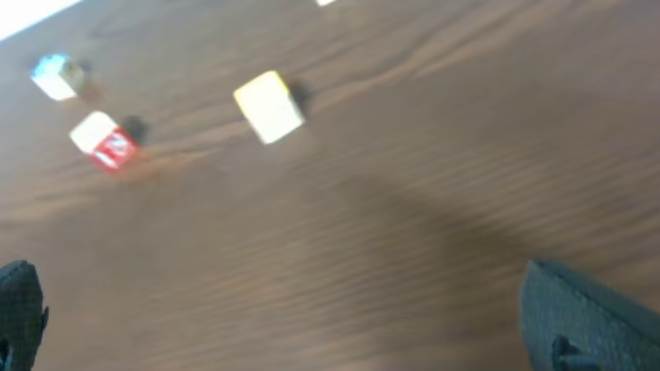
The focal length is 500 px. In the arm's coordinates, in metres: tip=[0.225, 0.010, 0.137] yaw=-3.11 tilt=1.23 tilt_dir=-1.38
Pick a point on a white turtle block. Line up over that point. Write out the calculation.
White turtle block: at (263, 98)
Going straight down, the gripper lands: below the picture
Gap right in the picture ≈ -0.058 m
Gap up in the picture ≈ 0.191 m
Picture right, in the arm's axes = (cos(yaw), sin(yaw)) = (cos(-3.11), sin(-3.11)) = (-1.000, -0.032)
Picture up, in the arm's axes = (-sin(yaw), cos(yaw)) = (0.032, -1.000)
Move = gap right × picture right + gap up × picture up = -0.058 × (-1.000, -0.032) + 0.191 × (0.032, -1.000) = (0.064, -0.189) m
New position = tip + move = (0.225, 0.010) + (0.064, -0.189) = (0.289, -0.179) m
Length of the move = √(0.064² + (-0.189)²) = 0.200 m
Lined up before the move (within 0.02 m)? 0.200 ≥ 0.02, so no
